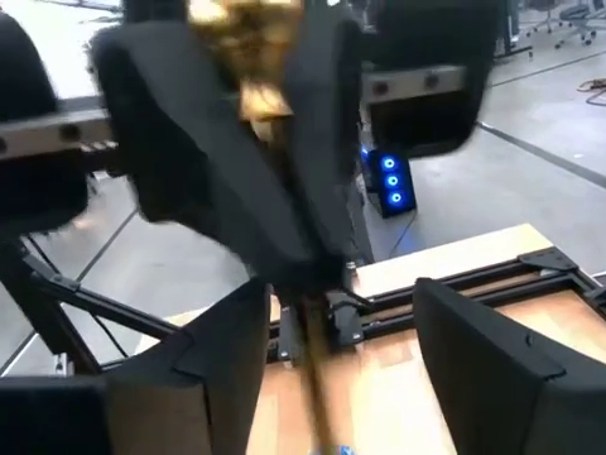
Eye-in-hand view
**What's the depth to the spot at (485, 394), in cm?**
Roughly 7.2 centimeters.

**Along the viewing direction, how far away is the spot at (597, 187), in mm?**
That's 2312 millimeters.

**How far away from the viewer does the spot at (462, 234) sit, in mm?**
It's 2299 millimeters away.

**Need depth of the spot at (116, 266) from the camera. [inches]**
Estimated at 126.9 inches.

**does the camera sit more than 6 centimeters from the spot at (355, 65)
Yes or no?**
Yes.

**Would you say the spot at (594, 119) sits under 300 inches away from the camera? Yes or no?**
Yes.

